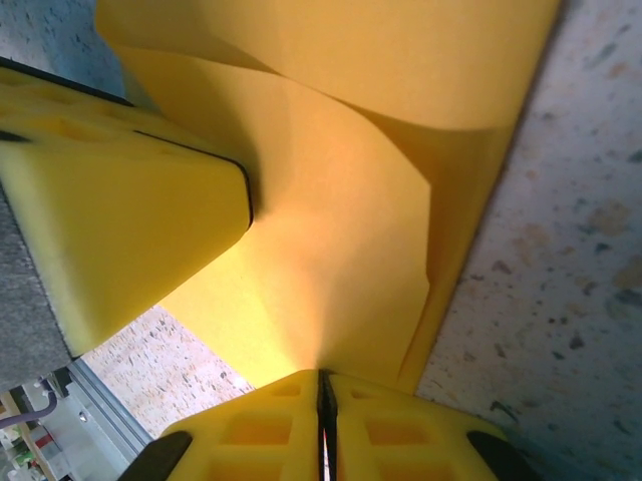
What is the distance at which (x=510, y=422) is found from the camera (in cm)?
6.4

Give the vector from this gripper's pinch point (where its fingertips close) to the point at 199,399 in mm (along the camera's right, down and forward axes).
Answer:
(-50, 26, 60)

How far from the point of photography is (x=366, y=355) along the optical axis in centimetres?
7.8

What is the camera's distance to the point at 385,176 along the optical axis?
0.199 feet

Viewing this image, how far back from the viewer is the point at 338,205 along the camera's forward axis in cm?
6.9

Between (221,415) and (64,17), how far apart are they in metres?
0.12

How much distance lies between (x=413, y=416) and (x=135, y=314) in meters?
0.05

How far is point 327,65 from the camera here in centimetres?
5.9

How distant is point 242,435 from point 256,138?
5.4 centimetres

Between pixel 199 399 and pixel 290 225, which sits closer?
pixel 290 225

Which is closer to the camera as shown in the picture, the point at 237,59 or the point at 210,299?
the point at 237,59

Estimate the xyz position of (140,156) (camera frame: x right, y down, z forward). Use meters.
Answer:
(-0.028, -0.014, 0.061)

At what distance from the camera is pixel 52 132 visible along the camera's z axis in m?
0.06

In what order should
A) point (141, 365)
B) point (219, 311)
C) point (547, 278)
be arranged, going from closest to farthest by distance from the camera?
point (547, 278)
point (219, 311)
point (141, 365)

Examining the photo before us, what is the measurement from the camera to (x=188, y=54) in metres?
0.08

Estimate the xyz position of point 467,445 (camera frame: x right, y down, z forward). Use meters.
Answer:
(0.022, 0.030, 0.058)

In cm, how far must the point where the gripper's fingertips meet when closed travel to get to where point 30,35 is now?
14.5

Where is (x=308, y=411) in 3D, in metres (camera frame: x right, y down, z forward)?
(-0.002, 0.029, 0.069)

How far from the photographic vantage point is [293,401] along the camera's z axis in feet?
0.24

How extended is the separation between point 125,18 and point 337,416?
93 millimetres

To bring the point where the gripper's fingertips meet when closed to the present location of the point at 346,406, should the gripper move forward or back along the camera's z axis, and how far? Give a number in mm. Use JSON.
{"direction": "back", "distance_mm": 22}

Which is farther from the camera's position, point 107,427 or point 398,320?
point 107,427

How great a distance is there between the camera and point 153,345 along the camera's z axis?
0.16 m

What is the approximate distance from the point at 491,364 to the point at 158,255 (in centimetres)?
5.8

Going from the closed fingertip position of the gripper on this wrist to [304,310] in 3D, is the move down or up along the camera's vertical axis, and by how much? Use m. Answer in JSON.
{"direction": "up", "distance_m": 0.020}

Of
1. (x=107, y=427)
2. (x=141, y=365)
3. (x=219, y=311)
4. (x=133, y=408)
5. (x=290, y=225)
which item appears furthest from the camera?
(x=107, y=427)
